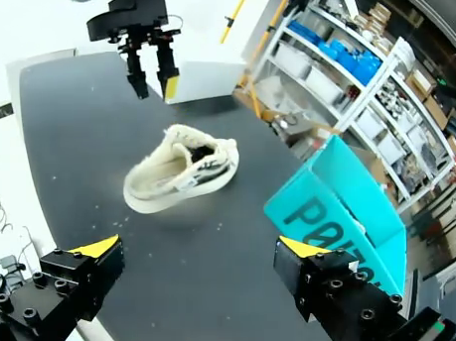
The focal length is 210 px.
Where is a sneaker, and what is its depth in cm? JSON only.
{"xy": [193, 165], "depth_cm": 34.0}
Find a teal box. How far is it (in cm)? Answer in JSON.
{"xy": [332, 195], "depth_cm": 31.7}
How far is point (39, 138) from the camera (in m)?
0.35
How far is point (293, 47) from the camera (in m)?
2.12
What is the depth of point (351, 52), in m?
1.68
